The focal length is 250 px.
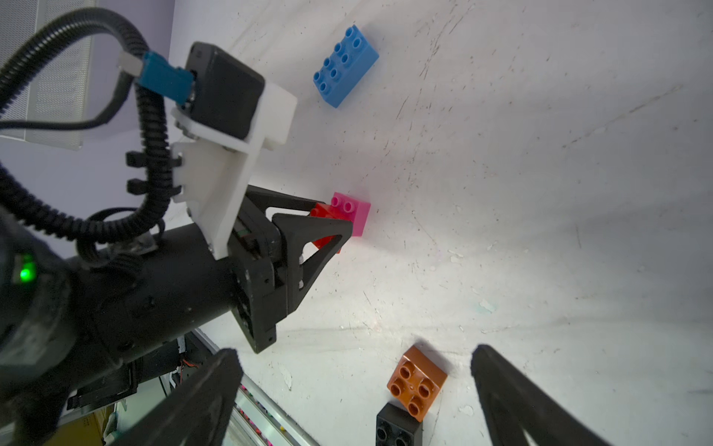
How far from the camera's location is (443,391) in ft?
0.634

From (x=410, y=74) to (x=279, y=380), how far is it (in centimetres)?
34.1

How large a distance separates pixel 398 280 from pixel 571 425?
6.39 inches

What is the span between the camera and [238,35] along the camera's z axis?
0.410 meters

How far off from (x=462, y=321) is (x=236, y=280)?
0.162m

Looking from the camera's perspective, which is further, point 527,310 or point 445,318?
point 445,318

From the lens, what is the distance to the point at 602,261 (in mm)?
147

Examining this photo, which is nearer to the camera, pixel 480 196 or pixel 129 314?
pixel 129 314

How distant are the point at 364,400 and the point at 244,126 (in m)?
0.236

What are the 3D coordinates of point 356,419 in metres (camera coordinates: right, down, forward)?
(0.005, 0.176, 0.236)

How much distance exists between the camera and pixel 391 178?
0.231 meters

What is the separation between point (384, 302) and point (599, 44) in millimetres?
222

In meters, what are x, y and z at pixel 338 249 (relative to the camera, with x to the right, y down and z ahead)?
(-0.011, 0.024, 0.214)

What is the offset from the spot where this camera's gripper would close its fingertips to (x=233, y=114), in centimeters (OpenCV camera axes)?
(-5.7, -9.7, 2.5)

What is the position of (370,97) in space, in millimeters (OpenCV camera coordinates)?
(19, -113, 251)

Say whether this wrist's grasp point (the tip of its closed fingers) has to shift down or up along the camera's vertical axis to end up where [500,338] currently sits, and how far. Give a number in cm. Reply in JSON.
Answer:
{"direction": "down", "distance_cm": 2.7}

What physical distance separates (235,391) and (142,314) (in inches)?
3.04

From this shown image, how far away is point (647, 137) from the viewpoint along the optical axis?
140 mm

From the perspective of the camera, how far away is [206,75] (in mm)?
107

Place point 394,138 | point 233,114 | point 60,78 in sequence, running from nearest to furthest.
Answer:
point 233,114 → point 394,138 → point 60,78

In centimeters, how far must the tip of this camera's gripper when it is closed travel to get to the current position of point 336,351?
17.6

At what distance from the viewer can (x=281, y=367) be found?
11.77 inches

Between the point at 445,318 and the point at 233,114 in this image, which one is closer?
the point at 233,114

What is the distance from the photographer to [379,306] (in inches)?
9.02

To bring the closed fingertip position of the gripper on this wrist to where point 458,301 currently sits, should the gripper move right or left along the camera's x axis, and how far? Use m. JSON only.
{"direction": "right", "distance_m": 0.081}

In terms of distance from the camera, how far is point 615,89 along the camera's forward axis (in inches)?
5.85

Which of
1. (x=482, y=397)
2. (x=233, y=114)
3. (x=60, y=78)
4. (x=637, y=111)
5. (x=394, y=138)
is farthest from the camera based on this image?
(x=60, y=78)
